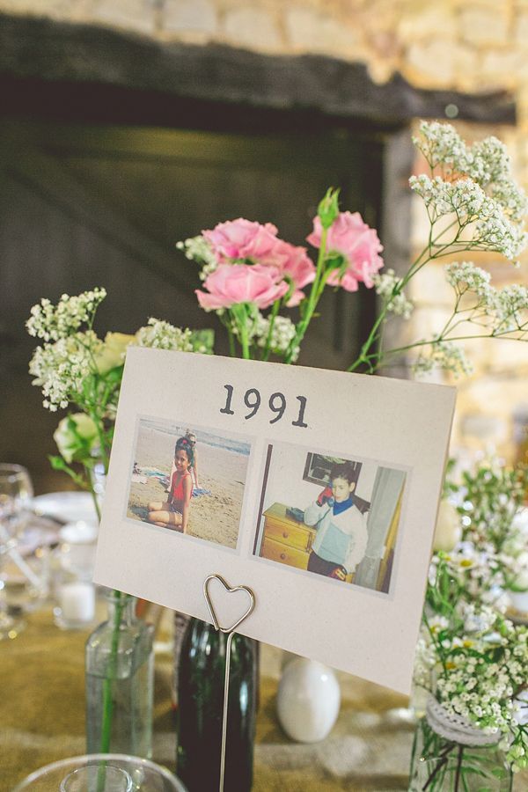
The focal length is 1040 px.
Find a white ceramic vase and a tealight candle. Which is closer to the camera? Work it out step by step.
White ceramic vase: pixel (308, 700), depth ≈ 90.6 cm
Tealight candle: pixel (77, 602), depth ≈ 113.5 cm
Depths: 90.6 < 113.5
Closer to the camera: white ceramic vase
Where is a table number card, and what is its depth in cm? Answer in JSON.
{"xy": [280, 501], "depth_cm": 71.9}
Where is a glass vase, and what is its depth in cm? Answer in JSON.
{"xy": [121, 681], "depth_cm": 85.7}
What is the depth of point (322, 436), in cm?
70.8
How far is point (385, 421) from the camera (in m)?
0.69
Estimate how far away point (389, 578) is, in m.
0.68
